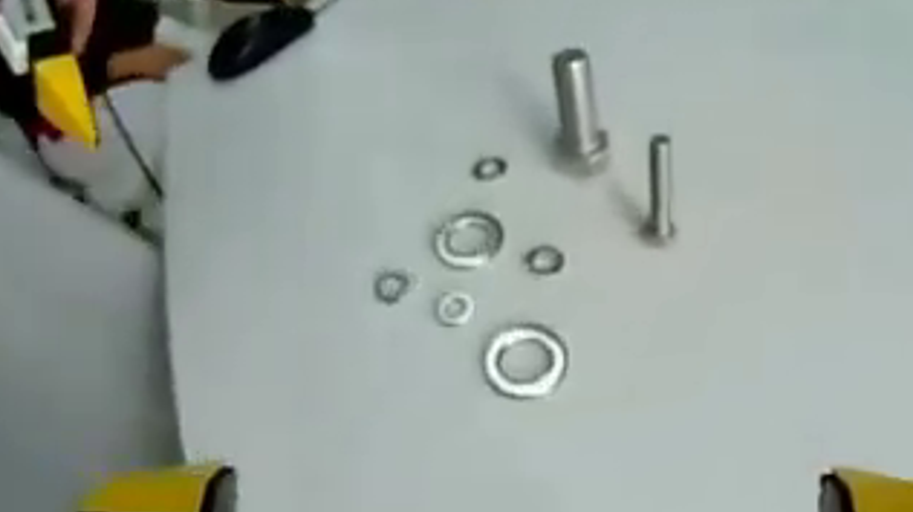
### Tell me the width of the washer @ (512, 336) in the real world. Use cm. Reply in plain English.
The width across the washer @ (512, 336) works out to 3.6cm.

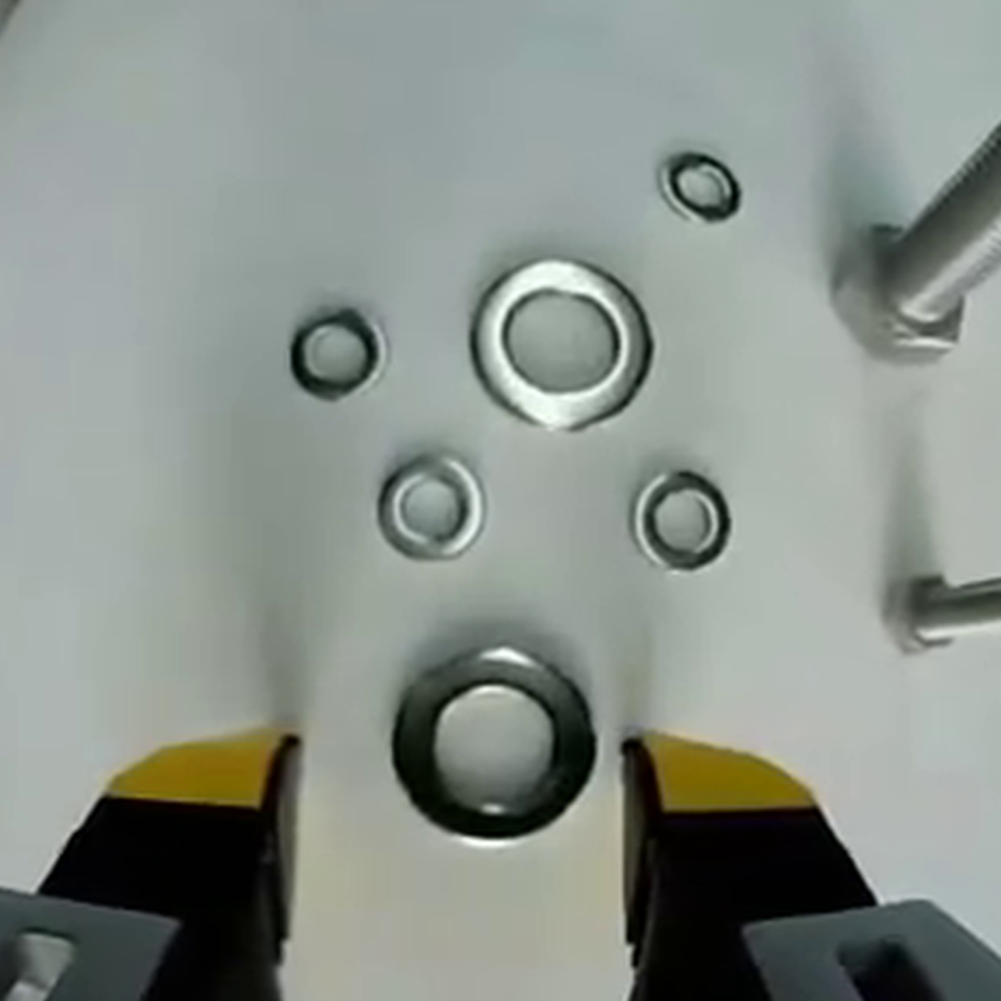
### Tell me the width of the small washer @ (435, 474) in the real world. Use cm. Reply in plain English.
The width across the small washer @ (435, 474) works out to 1.9cm.

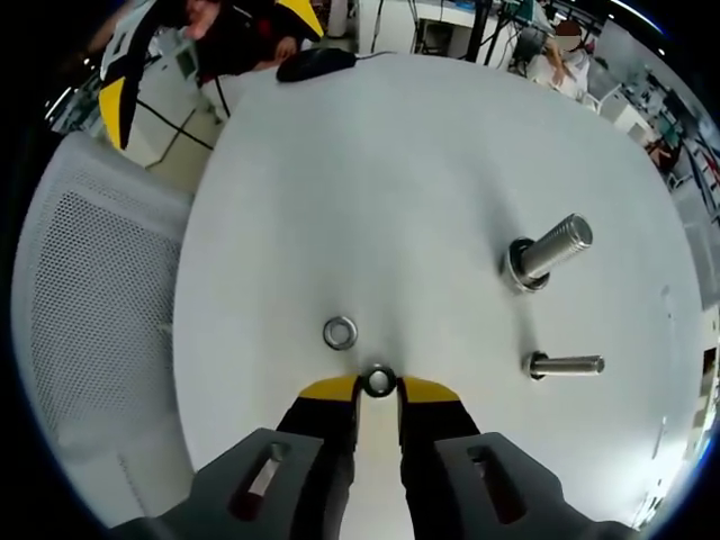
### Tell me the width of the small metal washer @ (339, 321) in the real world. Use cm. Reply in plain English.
The width across the small metal washer @ (339, 321) works out to 1.9cm.

